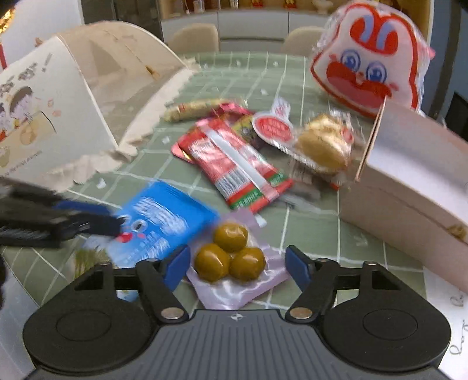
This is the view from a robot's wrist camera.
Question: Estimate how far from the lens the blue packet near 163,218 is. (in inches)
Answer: Roughly 6.9 inches.

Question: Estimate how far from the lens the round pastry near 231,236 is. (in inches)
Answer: Roughly 6.4 inches.

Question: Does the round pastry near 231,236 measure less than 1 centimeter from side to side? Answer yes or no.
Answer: No.

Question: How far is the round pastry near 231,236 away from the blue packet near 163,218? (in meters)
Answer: approx 0.060 meters

